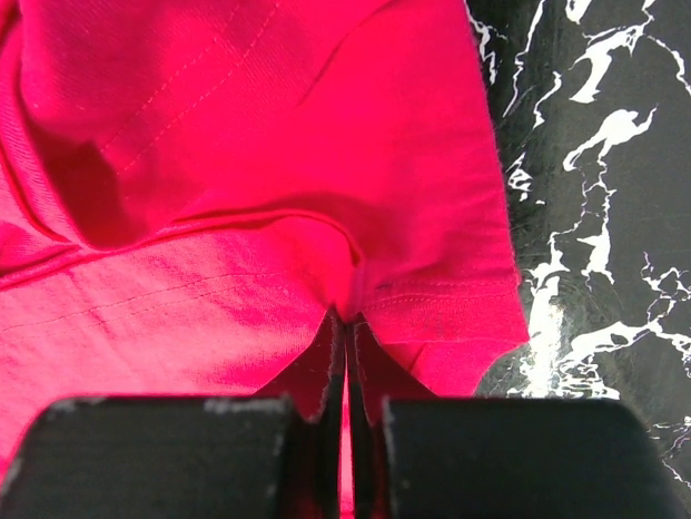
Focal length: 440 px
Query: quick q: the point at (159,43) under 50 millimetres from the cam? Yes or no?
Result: No
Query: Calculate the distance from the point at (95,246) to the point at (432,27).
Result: 87 millimetres
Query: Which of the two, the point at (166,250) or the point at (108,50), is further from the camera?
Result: The point at (166,250)
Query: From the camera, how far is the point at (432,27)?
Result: 98 millimetres
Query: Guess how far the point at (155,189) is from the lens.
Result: 100 millimetres
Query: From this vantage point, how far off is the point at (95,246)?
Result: 90 millimetres
